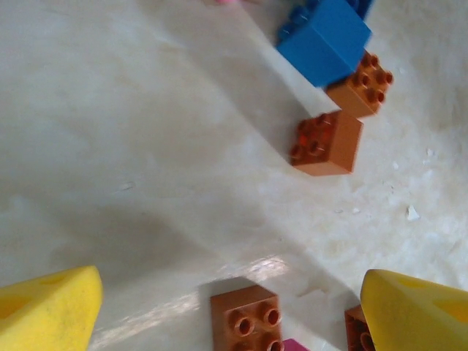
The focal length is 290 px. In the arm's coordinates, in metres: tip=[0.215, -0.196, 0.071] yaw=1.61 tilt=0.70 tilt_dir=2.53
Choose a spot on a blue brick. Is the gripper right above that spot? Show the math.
Blue brick: pixel (325, 40)
Going straight down, the gripper lands at: (178, 253)
Error right in the image ≈ 0.069 m
Error up in the image ≈ 0.113 m
Image right, in the arm's axes = (cos(yaw), sin(yaw)) = (cos(1.61), sin(1.61)) = (-0.039, 0.999)
Image up, in the arm's axes = (-sin(yaw), cos(yaw)) = (-0.999, -0.039)
Move = error right × image right + error up × image up = 0.069 × (-0.039, 0.999) + 0.113 × (-0.999, -0.039) = (-0.116, 0.065) m
New position = tip + move = (0.215, -0.196) + (-0.116, 0.065) = (0.099, -0.131) m
Distance to move = √((-0.116)² + 0.065²) = 0.133 m
Lined up (within 0.02 m)? 0.133 ≥ 0.02, so no
